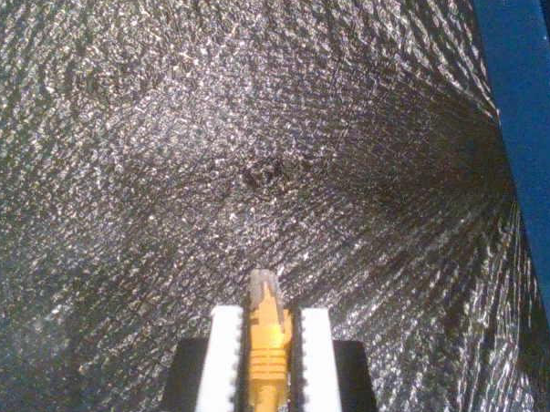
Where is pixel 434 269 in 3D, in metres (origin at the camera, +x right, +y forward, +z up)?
(0.103, 0.360, -0.041)

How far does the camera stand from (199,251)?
1.134ft

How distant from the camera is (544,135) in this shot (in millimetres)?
346

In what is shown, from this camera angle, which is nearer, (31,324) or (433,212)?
(31,324)

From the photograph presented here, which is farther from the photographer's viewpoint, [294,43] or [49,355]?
[294,43]

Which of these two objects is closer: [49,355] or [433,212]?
[49,355]

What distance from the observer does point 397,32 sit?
37.4cm

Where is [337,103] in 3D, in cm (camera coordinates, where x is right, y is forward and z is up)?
(4.1, 36.6, 6.8)

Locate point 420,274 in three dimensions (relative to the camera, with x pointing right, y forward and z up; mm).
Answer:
(93, 358, -44)

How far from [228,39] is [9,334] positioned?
224 millimetres

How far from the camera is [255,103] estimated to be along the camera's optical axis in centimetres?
36.0

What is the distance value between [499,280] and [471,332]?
4.0 cm

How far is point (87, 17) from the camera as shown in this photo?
349 millimetres

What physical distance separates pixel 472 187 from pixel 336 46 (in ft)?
0.43

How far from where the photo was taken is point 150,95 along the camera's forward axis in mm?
351

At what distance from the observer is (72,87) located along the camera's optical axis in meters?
0.34

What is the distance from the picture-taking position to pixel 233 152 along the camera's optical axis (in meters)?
0.35

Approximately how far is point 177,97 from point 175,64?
2.2 centimetres

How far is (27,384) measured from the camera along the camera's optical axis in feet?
1.07

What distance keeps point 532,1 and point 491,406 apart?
0.840ft

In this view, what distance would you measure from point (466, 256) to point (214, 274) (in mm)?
164
